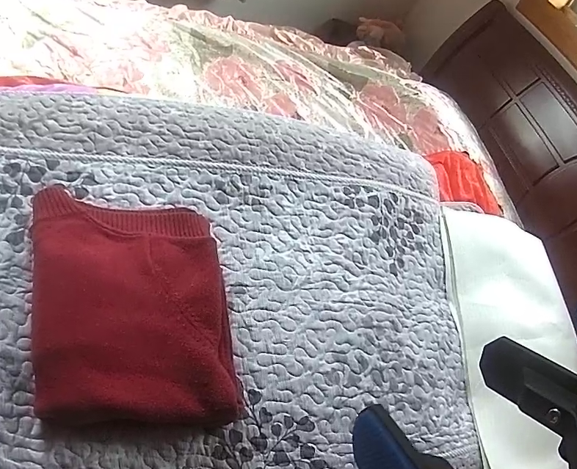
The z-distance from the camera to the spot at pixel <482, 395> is 30.0 inches.
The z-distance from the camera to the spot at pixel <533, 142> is 57.5 inches.
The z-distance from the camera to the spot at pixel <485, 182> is 51.0 inches.
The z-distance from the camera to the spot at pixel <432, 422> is 25.3 inches.
